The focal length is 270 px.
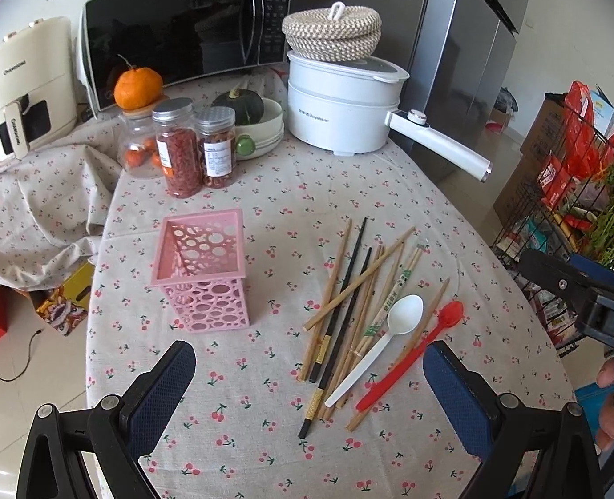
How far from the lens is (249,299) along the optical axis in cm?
29.9

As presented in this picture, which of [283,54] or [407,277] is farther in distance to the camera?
[283,54]

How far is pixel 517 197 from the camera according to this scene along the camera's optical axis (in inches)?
34.96

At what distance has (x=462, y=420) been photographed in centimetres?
6.7

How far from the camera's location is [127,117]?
0.345 meters

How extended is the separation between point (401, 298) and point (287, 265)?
147 mm

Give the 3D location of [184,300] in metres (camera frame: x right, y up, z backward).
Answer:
(-0.107, -0.044, -0.219)

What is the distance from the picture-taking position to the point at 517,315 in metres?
0.302

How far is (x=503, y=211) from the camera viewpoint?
98.9cm

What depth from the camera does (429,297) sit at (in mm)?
322

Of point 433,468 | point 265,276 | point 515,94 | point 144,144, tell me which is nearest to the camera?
point 433,468

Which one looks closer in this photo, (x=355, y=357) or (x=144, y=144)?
(x=355, y=357)

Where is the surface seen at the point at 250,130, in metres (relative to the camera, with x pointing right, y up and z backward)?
(-0.093, 0.196, -0.414)

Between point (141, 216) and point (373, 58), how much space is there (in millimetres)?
564

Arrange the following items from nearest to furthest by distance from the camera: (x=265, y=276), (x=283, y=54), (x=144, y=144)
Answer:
(x=265, y=276)
(x=144, y=144)
(x=283, y=54)

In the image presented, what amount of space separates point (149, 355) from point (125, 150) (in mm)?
361

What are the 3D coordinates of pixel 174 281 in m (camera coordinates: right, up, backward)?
(-0.101, -0.023, -0.188)

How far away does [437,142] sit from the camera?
0.421 meters

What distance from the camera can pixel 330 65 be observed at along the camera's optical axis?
0.370 m

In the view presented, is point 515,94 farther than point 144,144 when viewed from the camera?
Yes

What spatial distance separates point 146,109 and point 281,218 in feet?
0.963

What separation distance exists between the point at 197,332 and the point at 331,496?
21.3 cm

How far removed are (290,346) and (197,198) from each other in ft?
0.885
